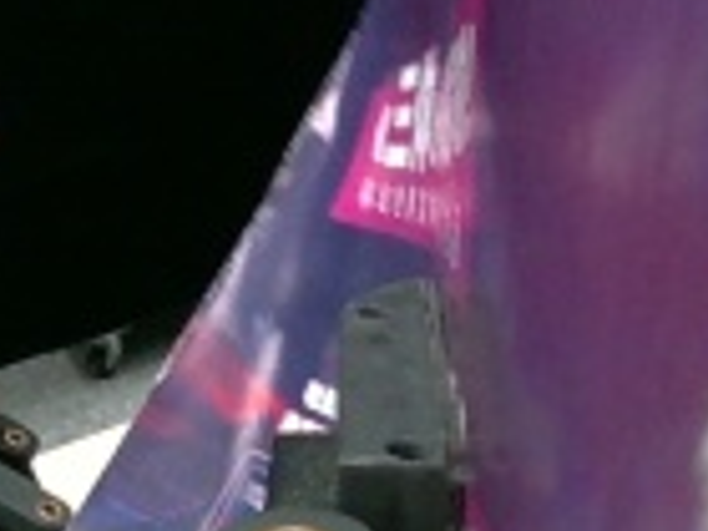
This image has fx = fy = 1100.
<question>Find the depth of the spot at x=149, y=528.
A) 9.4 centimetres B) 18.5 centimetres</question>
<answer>B</answer>
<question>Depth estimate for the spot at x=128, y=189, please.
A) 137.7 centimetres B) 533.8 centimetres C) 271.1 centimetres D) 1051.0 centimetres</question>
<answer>A</answer>
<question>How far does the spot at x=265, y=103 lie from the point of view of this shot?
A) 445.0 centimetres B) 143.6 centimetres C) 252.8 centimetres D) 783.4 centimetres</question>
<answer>B</answer>
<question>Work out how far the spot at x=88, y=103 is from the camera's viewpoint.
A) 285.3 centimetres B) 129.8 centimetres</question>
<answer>B</answer>
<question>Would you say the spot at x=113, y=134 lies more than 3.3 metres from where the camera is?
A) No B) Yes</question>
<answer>A</answer>
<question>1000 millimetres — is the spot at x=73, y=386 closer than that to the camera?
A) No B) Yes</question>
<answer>A</answer>
